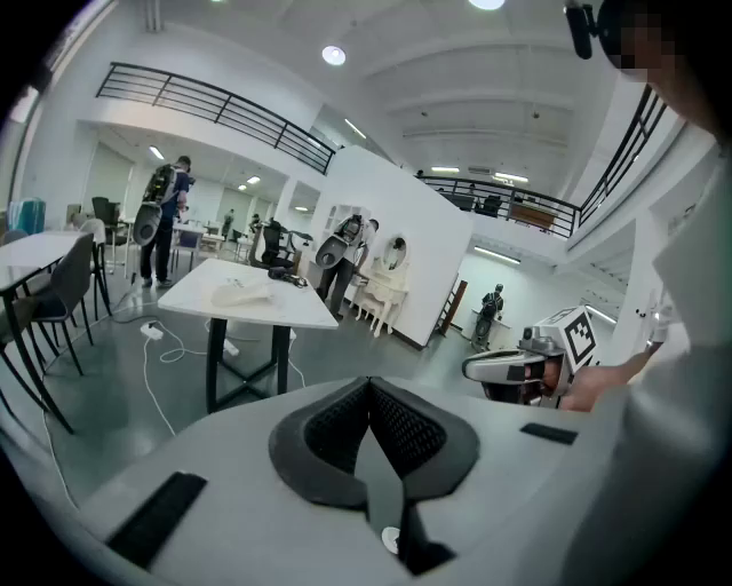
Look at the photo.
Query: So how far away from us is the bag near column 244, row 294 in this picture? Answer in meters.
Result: The camera is 0.6 m from the bag near column 244, row 294.
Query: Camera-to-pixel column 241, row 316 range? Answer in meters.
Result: It's roughly 0.5 m from the lens.
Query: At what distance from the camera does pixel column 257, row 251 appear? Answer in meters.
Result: Its depth is about 3.3 m.
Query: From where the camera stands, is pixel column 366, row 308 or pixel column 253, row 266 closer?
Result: Pixel column 366, row 308 is nearer.
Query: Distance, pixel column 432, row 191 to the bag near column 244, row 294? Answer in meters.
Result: Around 3.0 m.
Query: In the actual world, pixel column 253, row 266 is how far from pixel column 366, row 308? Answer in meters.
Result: Just about 2.7 m.
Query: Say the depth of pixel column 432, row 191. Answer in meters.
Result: It's 2.6 m away.
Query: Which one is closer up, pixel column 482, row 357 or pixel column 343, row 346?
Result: Pixel column 482, row 357, I think.
